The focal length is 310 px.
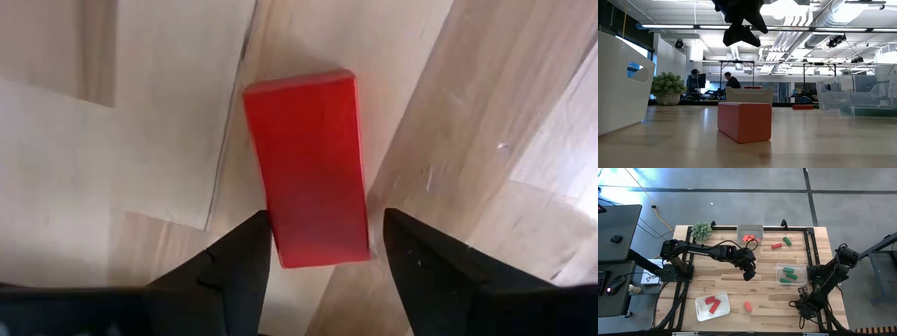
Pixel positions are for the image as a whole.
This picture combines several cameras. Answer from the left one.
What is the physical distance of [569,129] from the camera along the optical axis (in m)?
0.104

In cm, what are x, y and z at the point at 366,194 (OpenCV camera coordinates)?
(2.5, 1.0, 11.6)

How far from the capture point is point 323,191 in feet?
0.317

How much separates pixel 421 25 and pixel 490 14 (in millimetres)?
21

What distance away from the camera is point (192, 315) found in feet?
0.155

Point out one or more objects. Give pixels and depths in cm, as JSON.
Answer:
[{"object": "red block", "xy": [307, 168], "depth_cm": 9.4}]

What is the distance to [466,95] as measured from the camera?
4.01 inches

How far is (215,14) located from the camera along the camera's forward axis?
97 millimetres

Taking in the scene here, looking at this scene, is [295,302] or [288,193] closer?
[288,193]

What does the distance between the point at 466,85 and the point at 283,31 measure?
62 mm

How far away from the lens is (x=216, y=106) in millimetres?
108

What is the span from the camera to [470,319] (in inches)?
2.37

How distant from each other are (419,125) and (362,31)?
3.6cm

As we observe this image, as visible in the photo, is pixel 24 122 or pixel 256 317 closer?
pixel 256 317

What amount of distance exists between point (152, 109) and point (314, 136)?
0.061 m

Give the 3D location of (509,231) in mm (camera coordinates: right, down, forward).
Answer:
(83, 25, 121)

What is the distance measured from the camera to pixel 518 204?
11.6cm

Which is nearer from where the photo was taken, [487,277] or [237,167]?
[487,277]
